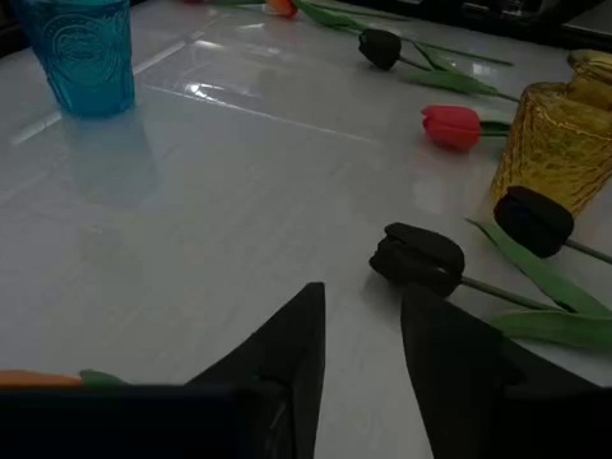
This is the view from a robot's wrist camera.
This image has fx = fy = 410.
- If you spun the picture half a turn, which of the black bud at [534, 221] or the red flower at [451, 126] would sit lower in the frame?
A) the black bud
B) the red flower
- B
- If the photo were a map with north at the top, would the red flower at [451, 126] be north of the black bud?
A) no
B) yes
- B
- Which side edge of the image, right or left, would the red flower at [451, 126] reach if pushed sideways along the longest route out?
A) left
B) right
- A
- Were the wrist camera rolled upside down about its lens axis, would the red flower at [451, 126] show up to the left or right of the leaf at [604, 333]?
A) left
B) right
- B
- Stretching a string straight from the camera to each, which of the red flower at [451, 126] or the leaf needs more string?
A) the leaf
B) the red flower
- B
